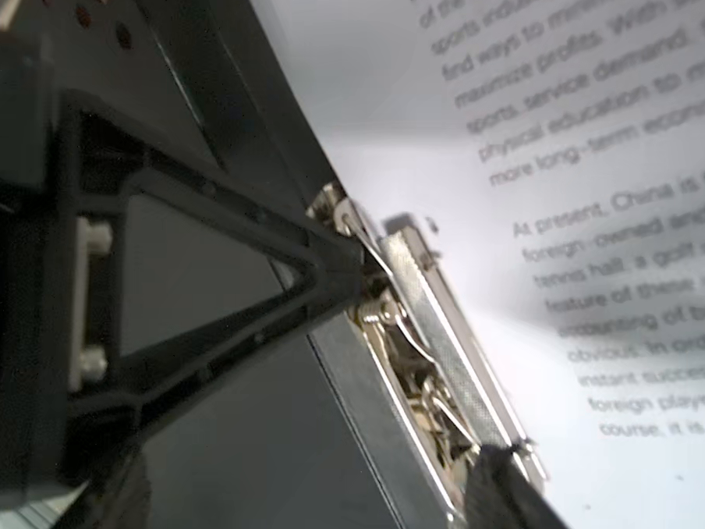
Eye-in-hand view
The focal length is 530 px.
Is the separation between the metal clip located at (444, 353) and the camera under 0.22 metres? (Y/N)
Y

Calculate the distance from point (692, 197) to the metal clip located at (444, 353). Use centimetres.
6.6 centimetres

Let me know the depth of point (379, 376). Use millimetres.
160 millimetres

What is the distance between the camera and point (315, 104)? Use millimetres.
132 millimetres

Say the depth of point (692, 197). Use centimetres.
9.8 centimetres

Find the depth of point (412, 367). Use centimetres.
15.2 centimetres

